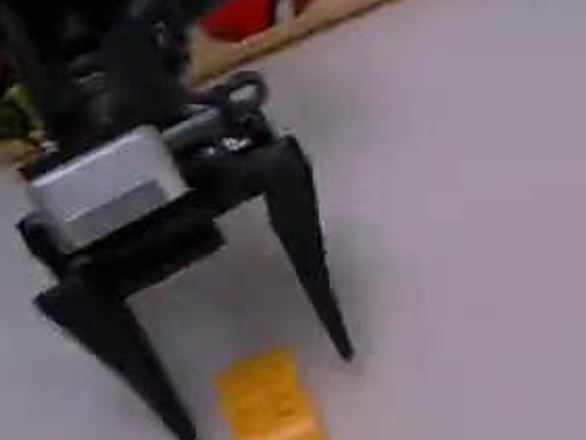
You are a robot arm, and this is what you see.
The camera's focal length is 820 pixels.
How distant is the spot at pixel (284, 30) from the spot at pixel (40, 251)?
a) 503mm b) 122mm c) 248mm
c
Could you work out the distance between the spot at pixel (280, 40) and the spot at pixel (568, 71)?
a) 175mm b) 282mm
a
How much distance separates the camera from the spot at pixel (38, 340)?
a) 618mm b) 1471mm c) 953mm d) 400mm
d
Camera distance of the spot at pixel (284, 30)?
a) 507mm b) 1121mm c) 754mm d) 341mm
a
how much behind the spot at pixel (140, 272) is the spot at pixel (280, 40)
a) 390mm b) 192mm
b
